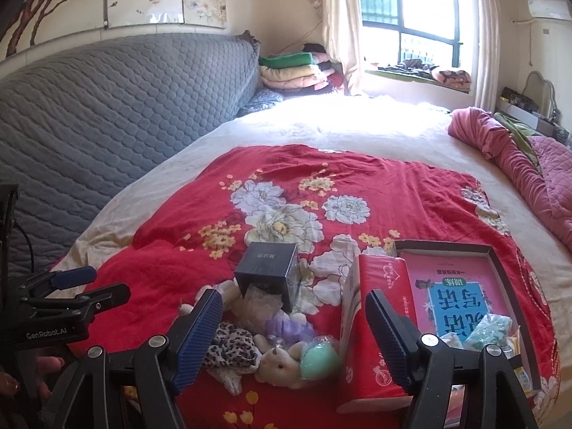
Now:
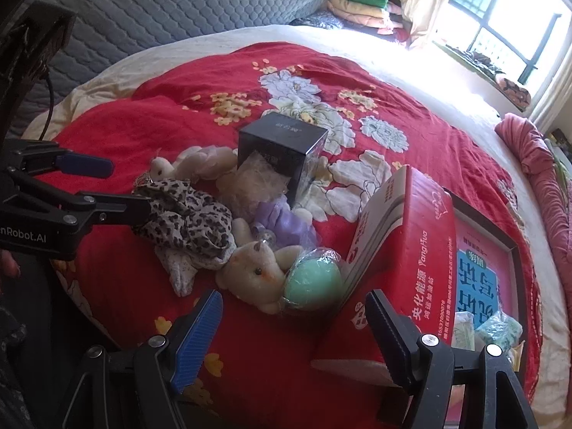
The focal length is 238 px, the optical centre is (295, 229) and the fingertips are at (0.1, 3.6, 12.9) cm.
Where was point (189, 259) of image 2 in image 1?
[234, 371]
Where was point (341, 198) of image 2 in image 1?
[324, 290]
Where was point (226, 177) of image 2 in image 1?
[237, 302]
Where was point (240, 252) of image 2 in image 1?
[265, 358]
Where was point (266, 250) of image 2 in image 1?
[281, 352]
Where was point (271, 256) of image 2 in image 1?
[285, 354]
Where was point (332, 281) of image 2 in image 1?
[330, 357]
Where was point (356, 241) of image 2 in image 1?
[342, 321]
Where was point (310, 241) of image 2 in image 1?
[308, 336]
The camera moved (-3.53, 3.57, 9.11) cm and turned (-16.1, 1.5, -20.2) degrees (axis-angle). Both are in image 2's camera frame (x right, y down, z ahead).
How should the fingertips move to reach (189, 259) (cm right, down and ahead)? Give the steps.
Same point in image 1: (234, 371)
Lens distortion: too large to triangulate
Estimated depth ≈ 17.6 cm
Right of the camera ≈ -8.5 cm
Down from the camera ≈ 2.4 cm
From the fingertips = (right, down, depth) - fingertips = (-8.5, 2.4, 17.6) - (0.1, 3.6, 12.9) = (-8.6, -1.2, 4.7) cm
Between the fingers? no
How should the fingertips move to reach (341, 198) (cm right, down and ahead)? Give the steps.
Same point in image 1: (324, 290)
Lens distortion: small
Corrected for the turn = (324, 290) rotated by (16.1, -1.5, 20.2) degrees = (306, 228)
Parallax in x = 306 - 341 = -35 px
Pixels from centre = 306 - 295 = 11 px
Depth = (focal length × move right - pixels from centre × move ahead) / parallax = (238 × (-3.53) - 11 × 9.11) / (-35) = (-840.14 - 100.21) / (-35) = -940.35 / (-35) = 26.9 cm
Right of the camera = (x - centre x) × depth / focal length = (341 - 295) × 26.9 / 238 = 5.2 cm
Down from the camera = (y - centre y) × depth / focal length = (198 - 229) × 26.9 / 238 = -3.5 cm
From the fingertips = (right, down, depth) - fingertips = (5.2, -3.5, 26.9) - (0.1, 3.6, 12.9) = (5.1, -7.1, 14.0) cm
Between the fingers? no
